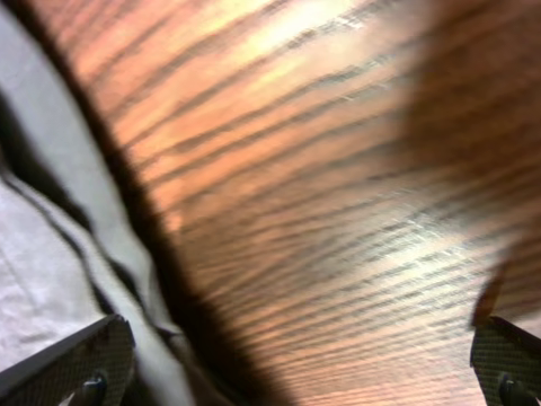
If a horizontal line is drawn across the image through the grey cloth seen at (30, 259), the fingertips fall below it.
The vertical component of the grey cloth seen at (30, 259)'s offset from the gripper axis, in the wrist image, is 5 millimetres up.
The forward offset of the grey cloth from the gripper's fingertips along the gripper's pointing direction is 27 millimetres.
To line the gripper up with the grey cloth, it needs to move 89 millimetres to the left.
